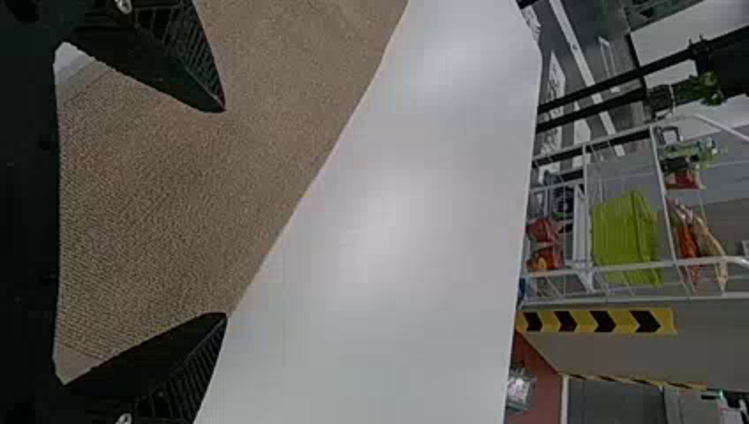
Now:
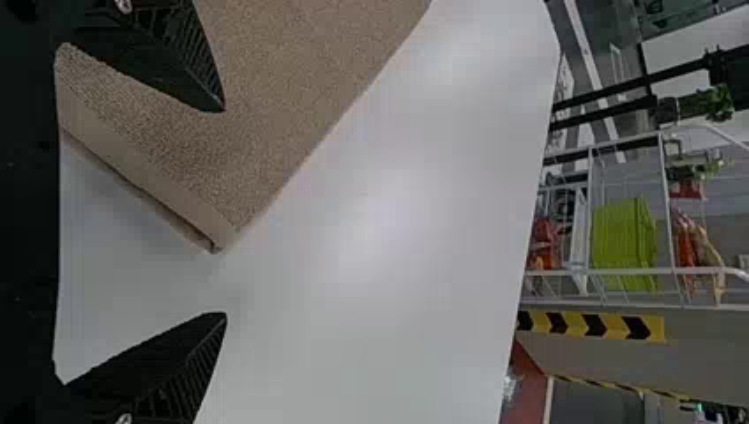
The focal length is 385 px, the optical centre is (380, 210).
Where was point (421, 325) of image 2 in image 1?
[416, 345]
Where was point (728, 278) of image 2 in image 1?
[730, 266]
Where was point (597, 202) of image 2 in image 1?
[596, 198]
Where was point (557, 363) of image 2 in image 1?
[569, 361]
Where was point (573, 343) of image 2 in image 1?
[583, 341]
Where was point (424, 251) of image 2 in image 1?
[415, 272]
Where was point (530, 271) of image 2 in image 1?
[533, 272]
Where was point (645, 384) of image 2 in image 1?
[659, 377]
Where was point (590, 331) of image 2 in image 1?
[599, 327]
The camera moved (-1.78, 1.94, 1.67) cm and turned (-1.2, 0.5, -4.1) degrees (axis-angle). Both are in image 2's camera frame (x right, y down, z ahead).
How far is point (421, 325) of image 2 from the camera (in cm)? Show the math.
In image 1: (416, 345)
Lens distortion: small
With the camera's turn undone = (416, 345) rotated by (1.2, -0.5, 4.1) degrees = (403, 338)
Shift in x = 403 - 421 = -18 px
Pixels from centre = 403 - 380 = 23 px
Depth = (focal length * move right - pixels from centre * move ahead) / shift = (385 * (-1.78) - 23 * 1.67) / (-18) = (-685.3 - 38.41) / (-18) = -723.71 / (-18) = 40.2 cm
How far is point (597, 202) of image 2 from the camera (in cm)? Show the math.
In image 1: (596, 198)
Lens distortion: small
With the camera's turn undone = (596, 198) rotated by (1.2, -0.5, 4.1) degrees = (592, 205)
Shift in x = 592 - 597 = -5 px, too small to triangulate
Estimated depth: about 206.7 cm
